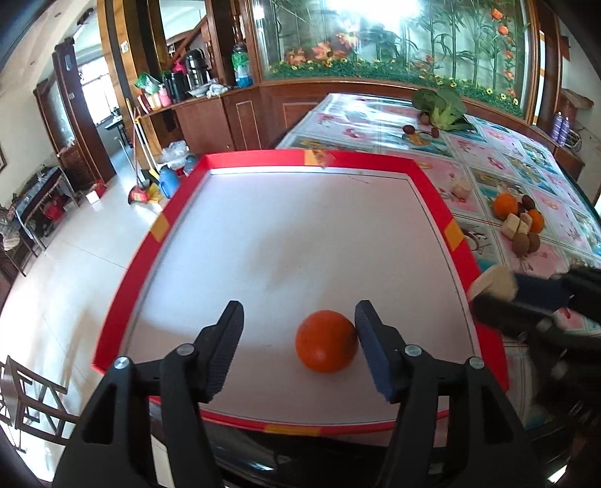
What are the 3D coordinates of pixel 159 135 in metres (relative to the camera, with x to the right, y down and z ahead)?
(-1.148, -0.927, 1.499)

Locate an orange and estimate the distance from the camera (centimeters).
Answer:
[325, 341], 10.3 centimeters

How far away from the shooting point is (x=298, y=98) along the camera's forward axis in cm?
116.5

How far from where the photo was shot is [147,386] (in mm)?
56

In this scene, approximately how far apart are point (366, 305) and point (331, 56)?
1.400 metres

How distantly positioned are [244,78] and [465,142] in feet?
4.222

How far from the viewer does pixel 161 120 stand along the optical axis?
57.53 inches

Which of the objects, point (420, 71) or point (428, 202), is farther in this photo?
point (420, 71)

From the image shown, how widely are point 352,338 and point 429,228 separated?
145 mm

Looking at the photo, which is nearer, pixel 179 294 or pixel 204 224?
pixel 179 294

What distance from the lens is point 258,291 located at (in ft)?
0.517

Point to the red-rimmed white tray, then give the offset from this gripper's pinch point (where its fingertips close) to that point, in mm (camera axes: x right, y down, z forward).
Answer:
(456, 233), offset (133, -47, 31)

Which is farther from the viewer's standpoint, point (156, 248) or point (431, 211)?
point (431, 211)

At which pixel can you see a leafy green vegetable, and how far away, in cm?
(439, 103), 35.2 cm

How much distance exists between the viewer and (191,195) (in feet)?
0.761

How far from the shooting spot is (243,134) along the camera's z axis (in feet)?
4.430

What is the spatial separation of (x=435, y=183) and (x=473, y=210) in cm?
6.3

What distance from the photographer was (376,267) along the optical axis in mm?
168

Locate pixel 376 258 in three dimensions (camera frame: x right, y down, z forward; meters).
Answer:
(0.061, 0.009, 0.174)

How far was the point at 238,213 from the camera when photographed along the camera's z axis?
0.215 m
